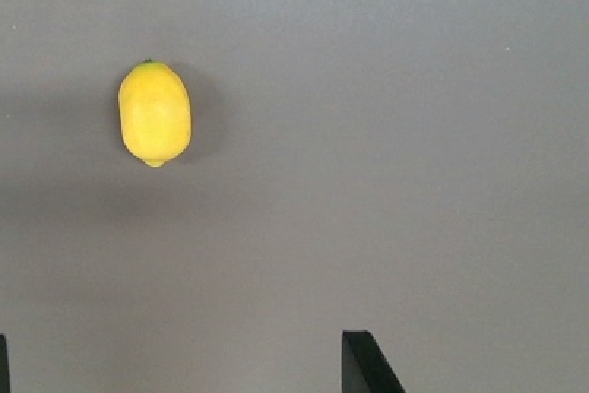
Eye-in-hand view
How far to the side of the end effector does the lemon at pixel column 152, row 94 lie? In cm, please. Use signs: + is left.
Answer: 4
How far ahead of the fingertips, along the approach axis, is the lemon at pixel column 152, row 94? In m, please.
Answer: 0.31
